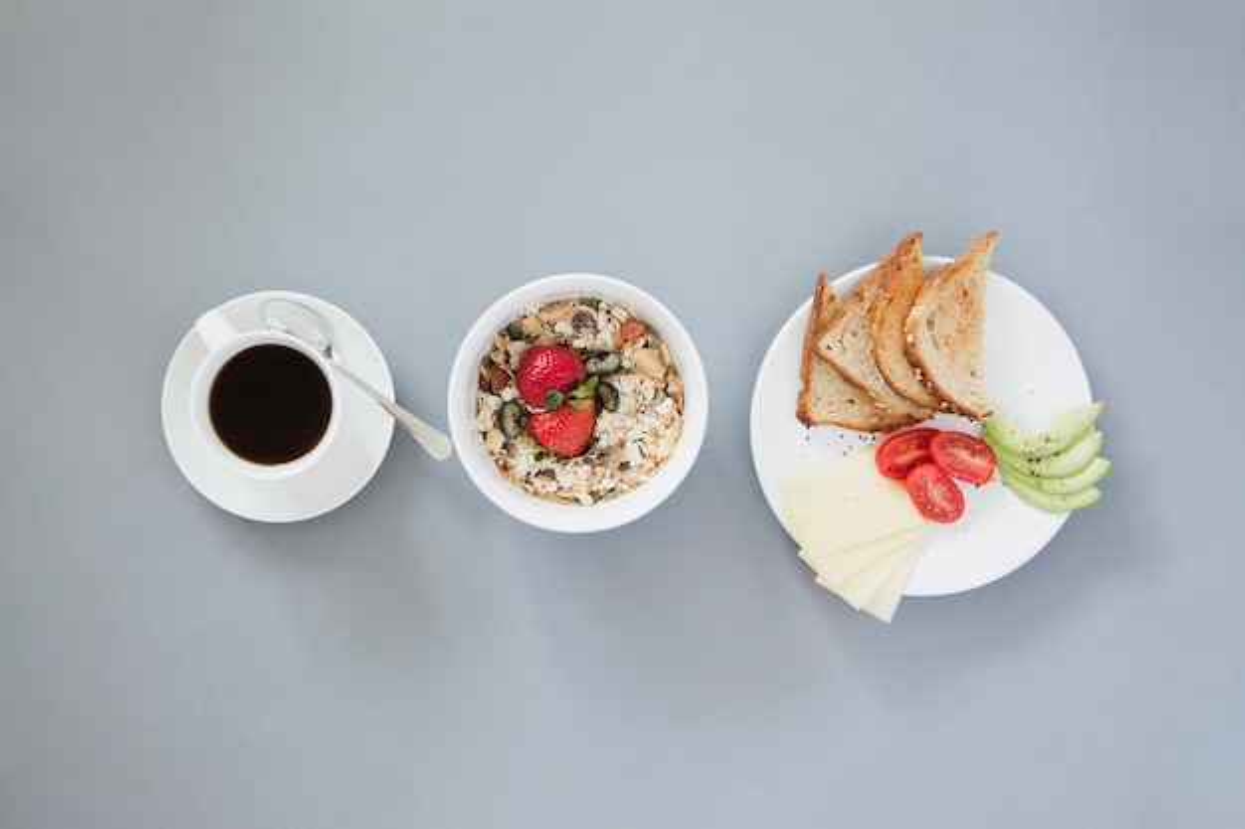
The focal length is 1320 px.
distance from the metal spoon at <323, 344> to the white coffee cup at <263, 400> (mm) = 51
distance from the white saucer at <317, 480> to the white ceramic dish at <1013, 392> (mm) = 436
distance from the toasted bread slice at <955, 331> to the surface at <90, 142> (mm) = 562
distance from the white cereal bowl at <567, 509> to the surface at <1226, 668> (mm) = 468
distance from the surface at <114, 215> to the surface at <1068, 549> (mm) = 663
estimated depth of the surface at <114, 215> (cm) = 84.7
